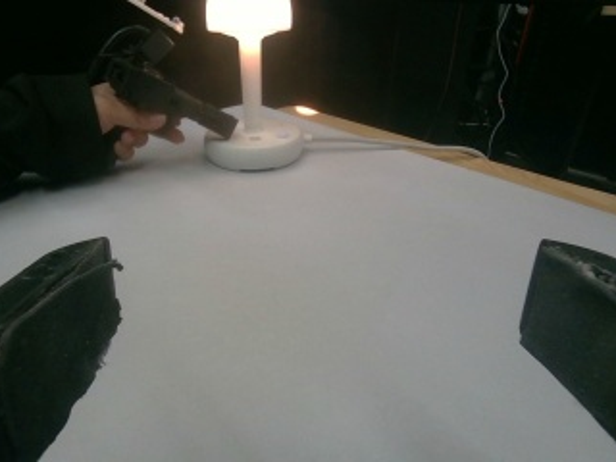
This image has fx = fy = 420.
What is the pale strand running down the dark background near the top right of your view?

It looks like a thin white cable.

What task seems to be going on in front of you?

Someone seems to be using a black hand-held device to reach for or press the base of a lamp.

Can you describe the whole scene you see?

A lit white lamp with a round base stands on a table with a white covering and a wooden edge, and a white cord runs from it to the right. On the left, a hand in a dark sleeve holds a black device whose tip is at the lamp's base. The two dark jaws of my gripper are open at the lower left and right, and the background is mostly dark.

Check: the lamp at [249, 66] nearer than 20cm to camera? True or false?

false

